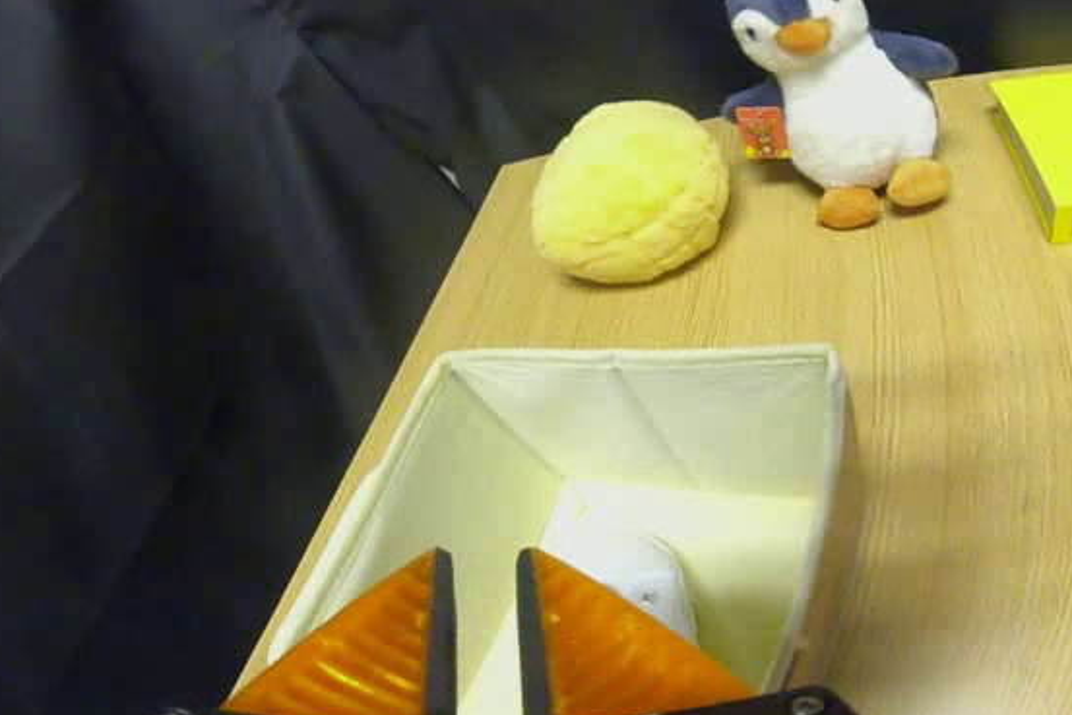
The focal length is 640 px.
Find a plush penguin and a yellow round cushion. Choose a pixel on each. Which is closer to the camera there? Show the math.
Plush penguin: pixel (836, 90), depth ≈ 38.2 cm
Yellow round cushion: pixel (629, 192), depth ≈ 45.2 cm
Depths: 38.2 < 45.2
Closer: plush penguin
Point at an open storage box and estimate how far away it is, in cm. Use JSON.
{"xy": [745, 427], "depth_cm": 26.5}
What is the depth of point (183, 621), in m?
0.791
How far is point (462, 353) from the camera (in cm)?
31.6
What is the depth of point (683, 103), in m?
0.781
